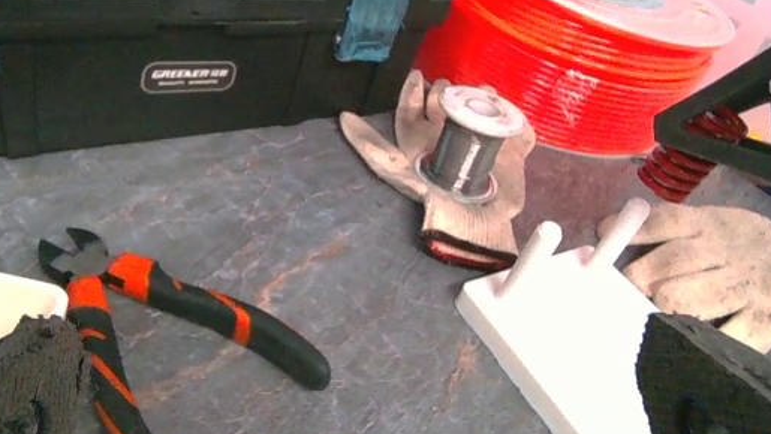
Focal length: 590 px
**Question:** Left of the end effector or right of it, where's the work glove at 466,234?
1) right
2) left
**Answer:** 1)

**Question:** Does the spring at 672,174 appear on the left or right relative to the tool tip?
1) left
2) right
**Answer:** 2)

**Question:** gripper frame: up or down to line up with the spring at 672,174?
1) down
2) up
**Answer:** 1)

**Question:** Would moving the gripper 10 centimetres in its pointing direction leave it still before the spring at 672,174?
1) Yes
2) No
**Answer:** 1)

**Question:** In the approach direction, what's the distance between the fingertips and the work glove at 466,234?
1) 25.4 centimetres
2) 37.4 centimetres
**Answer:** 1)

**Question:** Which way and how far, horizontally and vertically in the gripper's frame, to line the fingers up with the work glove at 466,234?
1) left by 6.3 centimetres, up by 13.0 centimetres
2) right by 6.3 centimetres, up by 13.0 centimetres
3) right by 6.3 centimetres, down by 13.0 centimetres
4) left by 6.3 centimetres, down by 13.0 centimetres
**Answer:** 3)

